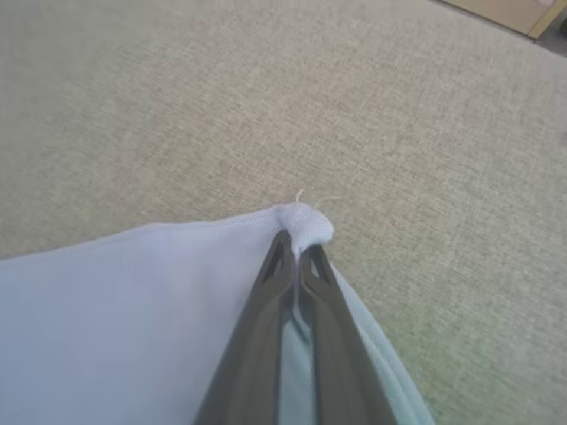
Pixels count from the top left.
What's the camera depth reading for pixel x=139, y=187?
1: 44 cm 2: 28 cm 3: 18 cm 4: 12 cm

4

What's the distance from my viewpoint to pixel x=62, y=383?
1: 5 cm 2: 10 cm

2

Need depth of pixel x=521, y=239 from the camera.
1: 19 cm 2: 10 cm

2

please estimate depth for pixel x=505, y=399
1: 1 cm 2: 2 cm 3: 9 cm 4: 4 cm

3

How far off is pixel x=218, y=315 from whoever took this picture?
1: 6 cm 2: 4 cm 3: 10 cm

3

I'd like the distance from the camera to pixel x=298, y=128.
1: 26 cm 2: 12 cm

2

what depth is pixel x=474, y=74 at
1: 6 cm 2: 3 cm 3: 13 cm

3

